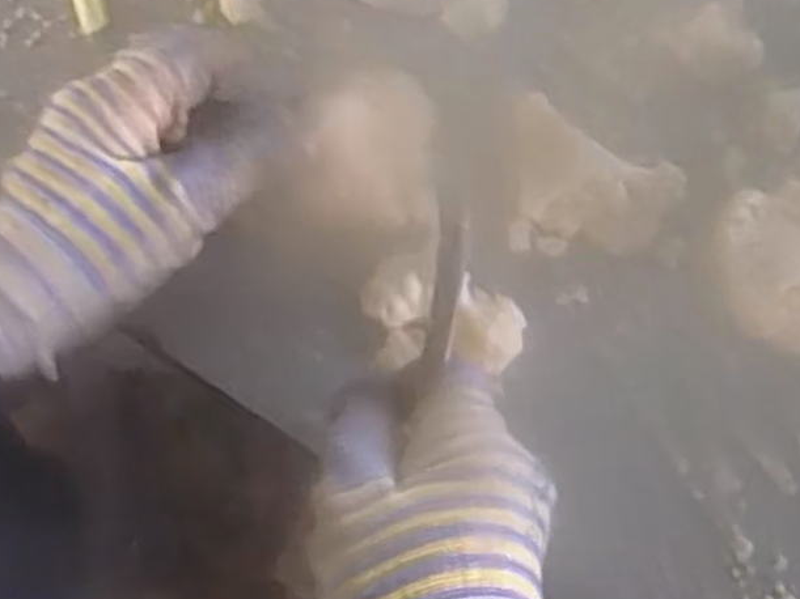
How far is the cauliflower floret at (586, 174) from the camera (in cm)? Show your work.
Endpoints: (512, 173), (684, 174)
Physical span ≈ 6.3 cm
Span in the image = √((684 − 512)² + (174 − 173)²) = 172 px
Focal length ≈ 990 px
Distance = focal length × physical span ÷ span in the image = 990 × 6.3 ÷ 172 = 36.3 cm
